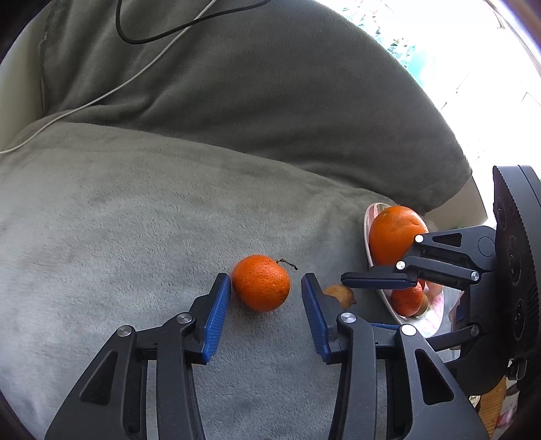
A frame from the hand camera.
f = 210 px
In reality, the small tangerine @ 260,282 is 36 millimeters wide.
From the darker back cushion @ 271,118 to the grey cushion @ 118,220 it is 192 millimeters.
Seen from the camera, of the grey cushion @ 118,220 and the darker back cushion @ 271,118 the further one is the darker back cushion.
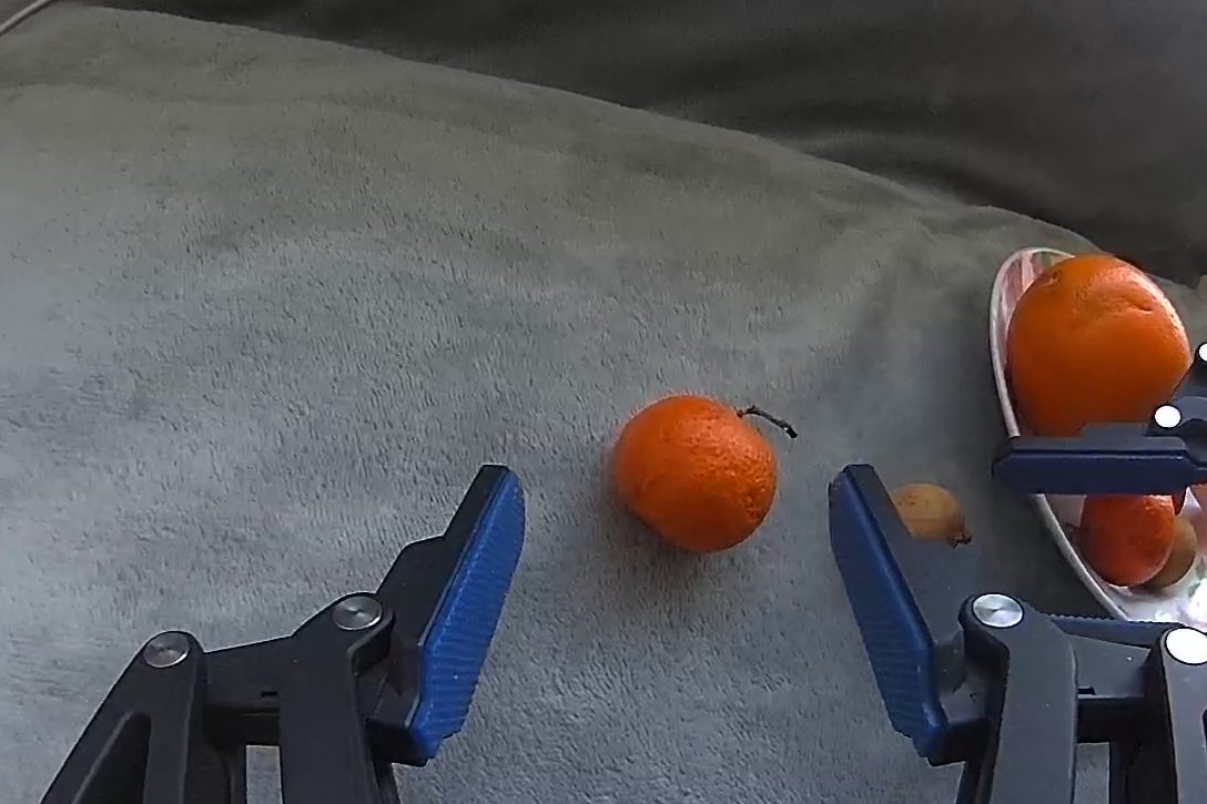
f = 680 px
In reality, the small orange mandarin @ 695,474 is 37 millimeters wide.
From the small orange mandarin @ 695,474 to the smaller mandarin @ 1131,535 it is 157 millimeters.
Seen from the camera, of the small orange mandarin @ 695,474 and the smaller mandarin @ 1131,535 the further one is the smaller mandarin.
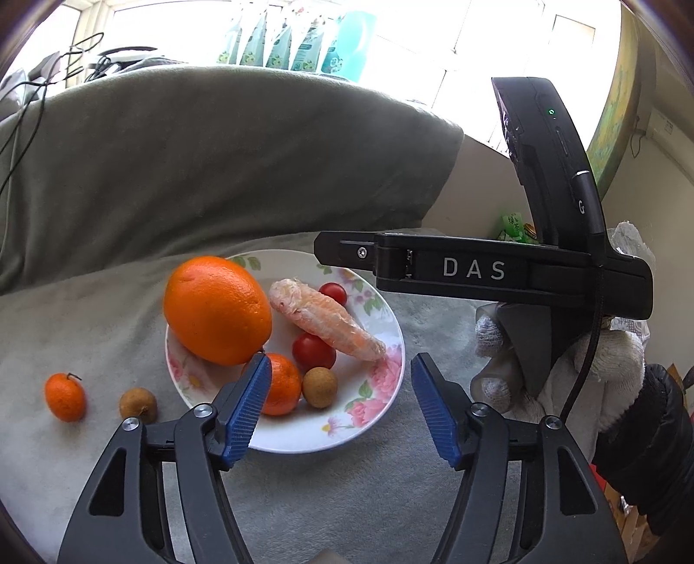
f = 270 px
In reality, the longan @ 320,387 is 23 millimeters wide.
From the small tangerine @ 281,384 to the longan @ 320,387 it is 27 millimeters.
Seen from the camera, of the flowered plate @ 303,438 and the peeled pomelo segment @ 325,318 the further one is the peeled pomelo segment.
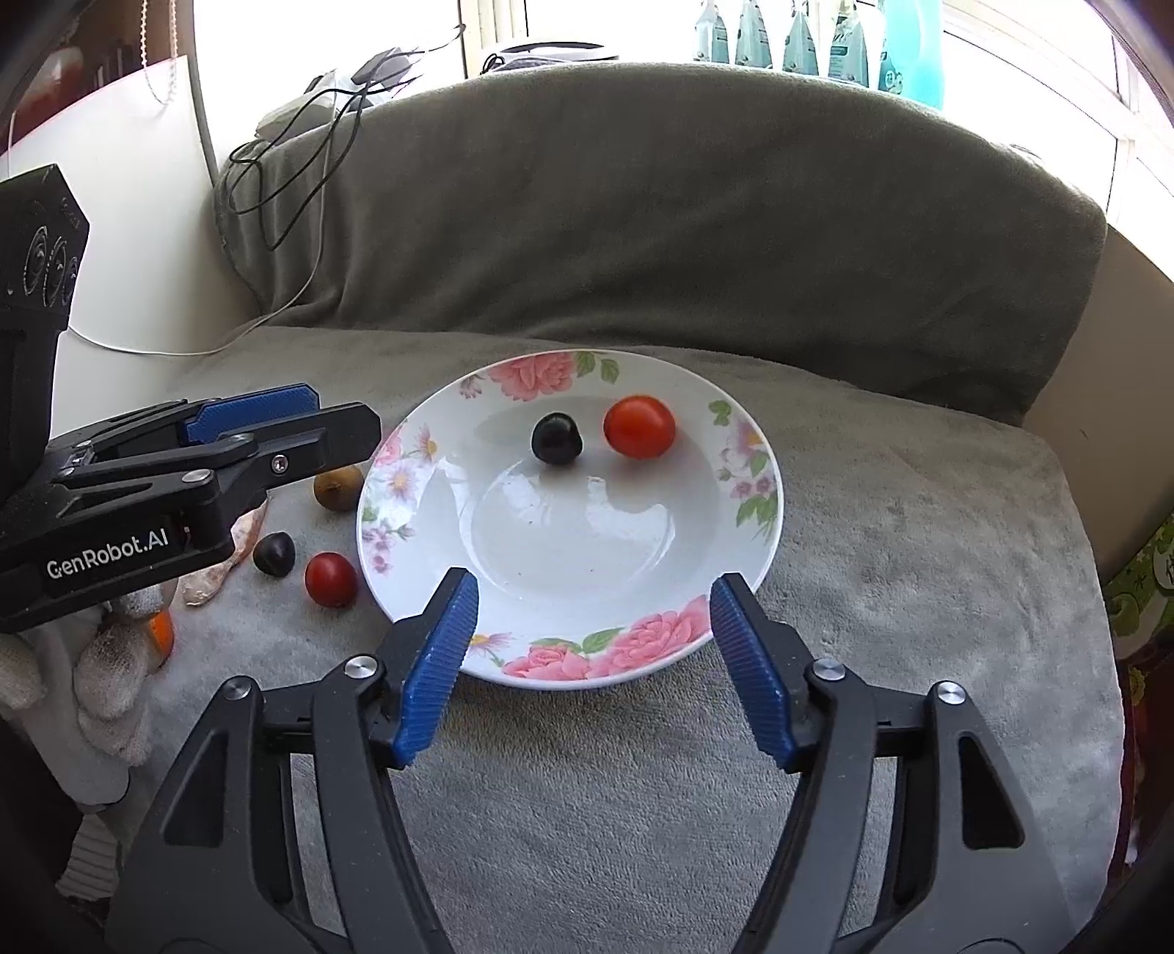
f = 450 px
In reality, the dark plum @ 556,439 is 26 millimeters wide.
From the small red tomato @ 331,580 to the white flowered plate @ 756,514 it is 180 millimeters.
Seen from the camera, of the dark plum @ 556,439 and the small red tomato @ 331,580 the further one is the dark plum.
